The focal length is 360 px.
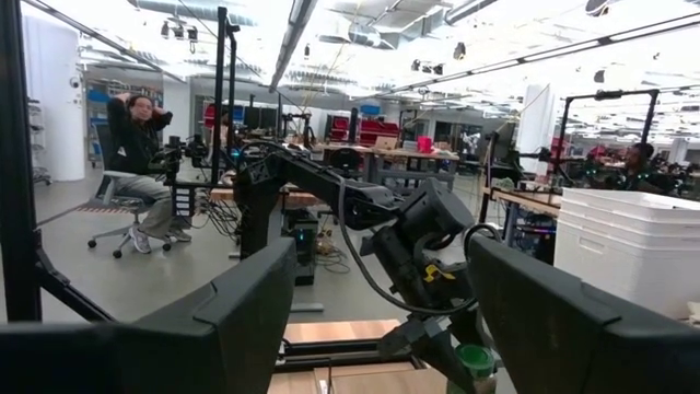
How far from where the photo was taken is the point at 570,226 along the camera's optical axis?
1149mm

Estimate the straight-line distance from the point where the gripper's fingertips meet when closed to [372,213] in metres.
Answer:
0.36

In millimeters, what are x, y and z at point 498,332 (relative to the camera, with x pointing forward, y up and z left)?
(89, -35, -38)

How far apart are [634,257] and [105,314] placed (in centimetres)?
125.9

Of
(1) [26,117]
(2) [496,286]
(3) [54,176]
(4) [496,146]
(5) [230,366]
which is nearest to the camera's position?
(5) [230,366]

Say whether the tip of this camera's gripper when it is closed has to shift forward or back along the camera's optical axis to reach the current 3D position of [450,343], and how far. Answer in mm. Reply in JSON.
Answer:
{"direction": "forward", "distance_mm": 302}

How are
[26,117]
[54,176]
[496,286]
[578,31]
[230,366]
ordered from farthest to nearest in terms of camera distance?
1. [54,176]
2. [578,31]
3. [26,117]
4. [496,286]
5. [230,366]

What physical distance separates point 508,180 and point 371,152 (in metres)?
2.05

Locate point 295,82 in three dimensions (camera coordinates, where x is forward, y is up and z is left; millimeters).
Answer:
(5628, 1769, 832)

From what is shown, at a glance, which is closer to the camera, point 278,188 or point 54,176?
point 278,188

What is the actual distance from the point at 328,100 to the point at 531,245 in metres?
3.73

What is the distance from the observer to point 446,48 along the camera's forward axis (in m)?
5.54

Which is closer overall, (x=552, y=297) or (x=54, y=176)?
(x=552, y=297)

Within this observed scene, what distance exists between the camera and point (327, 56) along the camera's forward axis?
5541mm

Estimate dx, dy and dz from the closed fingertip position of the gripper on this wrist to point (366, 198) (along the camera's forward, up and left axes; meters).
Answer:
(0.377, 0.013, -0.015)

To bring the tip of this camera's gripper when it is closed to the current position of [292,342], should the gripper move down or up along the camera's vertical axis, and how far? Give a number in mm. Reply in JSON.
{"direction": "down", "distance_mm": 326}

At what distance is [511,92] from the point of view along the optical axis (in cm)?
547.6

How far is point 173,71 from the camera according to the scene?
550.1cm

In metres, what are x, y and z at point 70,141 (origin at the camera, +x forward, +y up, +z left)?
(5.265, 0.785, 4.155)

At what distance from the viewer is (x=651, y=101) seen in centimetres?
312.7

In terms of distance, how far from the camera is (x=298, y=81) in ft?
18.44

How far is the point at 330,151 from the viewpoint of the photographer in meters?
5.11

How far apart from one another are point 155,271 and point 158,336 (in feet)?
11.34

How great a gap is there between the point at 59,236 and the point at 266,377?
14.902 feet

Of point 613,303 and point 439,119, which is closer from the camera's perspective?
point 613,303

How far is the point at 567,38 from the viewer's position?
4.69 meters

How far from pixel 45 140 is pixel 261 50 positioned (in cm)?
338.5
